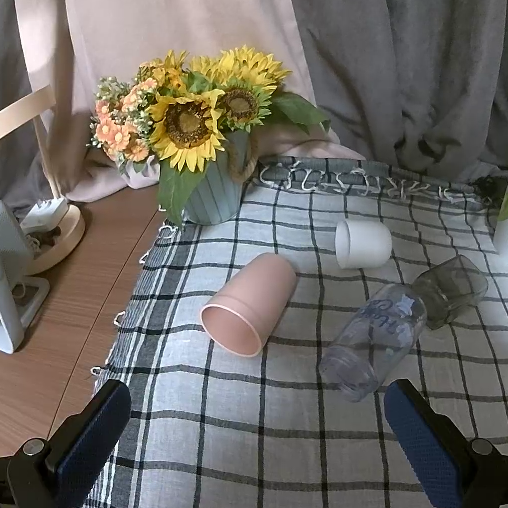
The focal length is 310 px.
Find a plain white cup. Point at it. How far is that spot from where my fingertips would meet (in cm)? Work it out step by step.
Where the fingertips would meet: pixel (256, 374), depth: about 13.1 cm
Plain white cup: pixel (362, 241), depth: about 36.9 cm
Forward = object depth - fingertip depth = 36.9 - 13.1 = 23.8 cm
Right of the fingertips: about 13.2 cm
Down from the fingertips: about -10.0 cm
Straight-line distance = sqrt(forward^2 + right^2 + down^2) = sqrt(23.8^2 + 13.2^2 + (-10.0)^2) = 29.0 cm
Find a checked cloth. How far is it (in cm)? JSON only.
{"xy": [242, 471], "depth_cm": 25.5}
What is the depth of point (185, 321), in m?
0.367
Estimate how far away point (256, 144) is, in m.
0.425
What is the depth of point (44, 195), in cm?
57.5
